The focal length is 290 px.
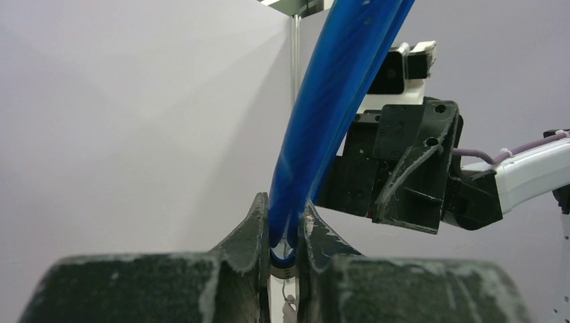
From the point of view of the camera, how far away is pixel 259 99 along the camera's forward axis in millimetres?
977

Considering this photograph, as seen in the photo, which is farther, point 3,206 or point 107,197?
point 107,197

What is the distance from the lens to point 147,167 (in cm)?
70.7

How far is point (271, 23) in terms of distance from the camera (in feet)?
3.317

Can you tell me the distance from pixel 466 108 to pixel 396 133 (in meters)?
0.611

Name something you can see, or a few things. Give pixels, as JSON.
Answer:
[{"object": "cable", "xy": [316, 122]}]

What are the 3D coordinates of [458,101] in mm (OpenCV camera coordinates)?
(431, -155, 739)

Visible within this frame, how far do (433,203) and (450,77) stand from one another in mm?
671

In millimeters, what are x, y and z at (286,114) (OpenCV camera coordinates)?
(-13, -177, 1081)

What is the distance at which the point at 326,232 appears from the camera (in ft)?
0.303

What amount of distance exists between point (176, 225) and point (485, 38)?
35.78 inches

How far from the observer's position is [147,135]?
705 mm

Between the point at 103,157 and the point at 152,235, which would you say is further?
the point at 152,235

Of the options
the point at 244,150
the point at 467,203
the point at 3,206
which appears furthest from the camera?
the point at 244,150

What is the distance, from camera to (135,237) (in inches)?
27.17

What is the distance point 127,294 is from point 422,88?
279mm

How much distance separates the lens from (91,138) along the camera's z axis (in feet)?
2.021

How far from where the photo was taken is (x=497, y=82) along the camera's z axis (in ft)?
2.248
